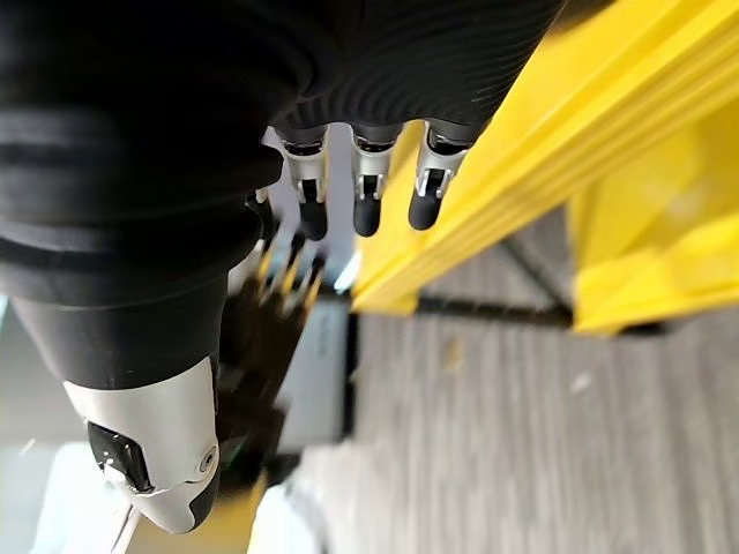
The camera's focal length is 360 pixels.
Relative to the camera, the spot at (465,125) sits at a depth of 10.1 cm.
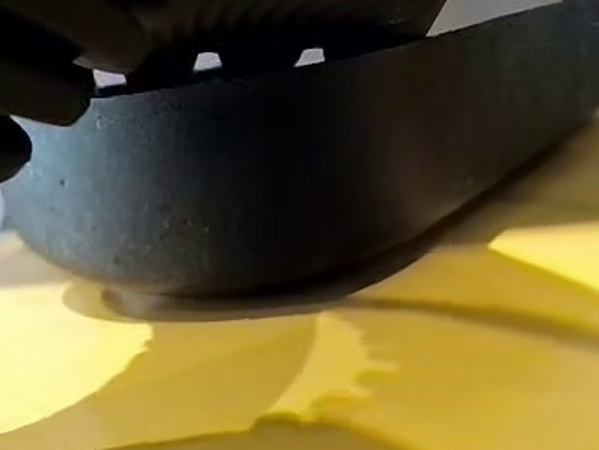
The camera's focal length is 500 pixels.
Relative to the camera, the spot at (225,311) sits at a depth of 14.0 cm.
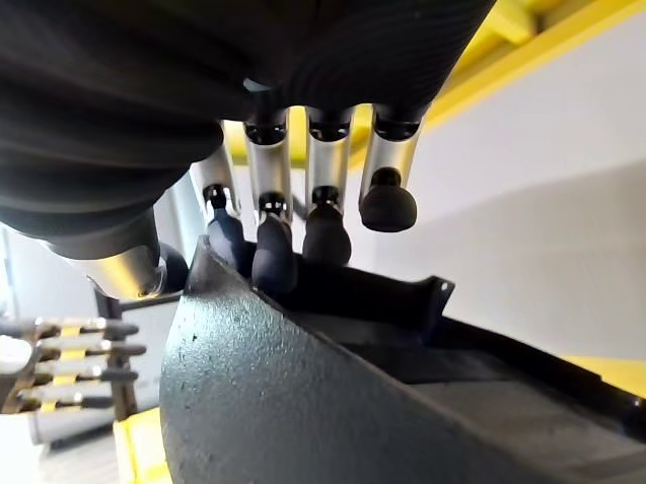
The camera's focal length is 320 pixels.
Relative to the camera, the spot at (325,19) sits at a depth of 6.0 cm.
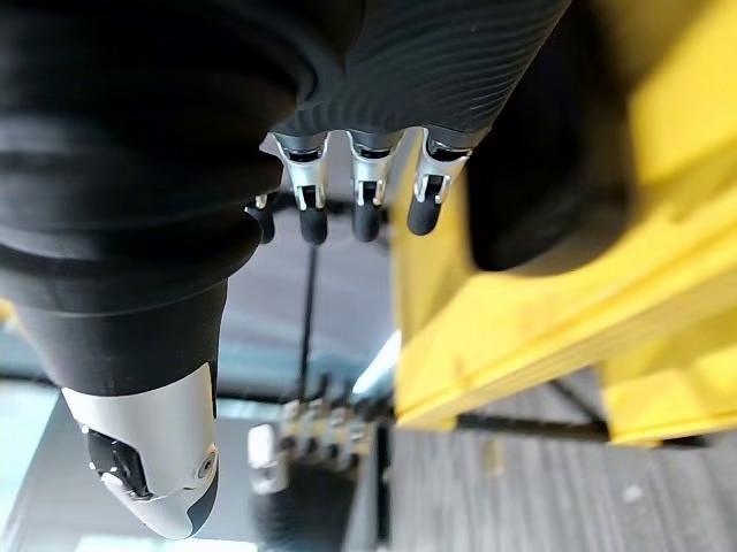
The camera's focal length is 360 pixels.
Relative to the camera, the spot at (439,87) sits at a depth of 8.4 cm.
